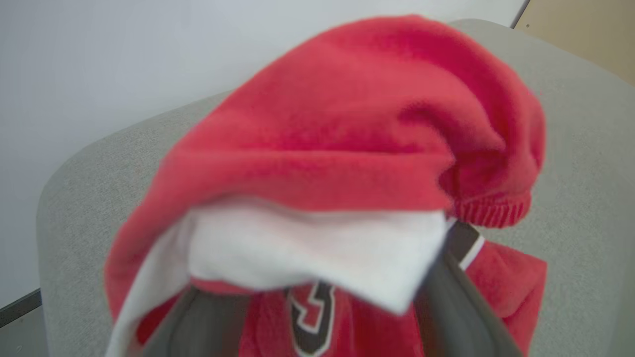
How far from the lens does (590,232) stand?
25.3 centimetres

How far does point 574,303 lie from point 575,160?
190mm

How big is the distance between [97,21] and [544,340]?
525 millimetres

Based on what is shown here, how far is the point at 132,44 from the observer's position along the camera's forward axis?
0.283 m

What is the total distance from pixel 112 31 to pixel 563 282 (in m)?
0.533

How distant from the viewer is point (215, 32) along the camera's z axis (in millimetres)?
321

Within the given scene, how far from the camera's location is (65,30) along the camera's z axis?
24.1 centimetres

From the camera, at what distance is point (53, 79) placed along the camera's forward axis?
0.863ft

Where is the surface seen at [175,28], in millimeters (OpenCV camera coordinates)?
(-173, -183, 295)

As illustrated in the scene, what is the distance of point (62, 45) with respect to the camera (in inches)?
9.79

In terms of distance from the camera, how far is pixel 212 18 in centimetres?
30.8

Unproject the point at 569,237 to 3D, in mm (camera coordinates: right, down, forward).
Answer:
(264, 64, 246)

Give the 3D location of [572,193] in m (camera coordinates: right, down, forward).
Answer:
(0.298, 0.019, 0.274)

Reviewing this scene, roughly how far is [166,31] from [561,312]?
0.504 m

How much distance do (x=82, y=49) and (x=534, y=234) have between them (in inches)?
20.66

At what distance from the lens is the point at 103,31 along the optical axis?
26.1cm

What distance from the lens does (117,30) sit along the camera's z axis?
10.54 inches

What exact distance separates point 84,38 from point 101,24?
0.082ft
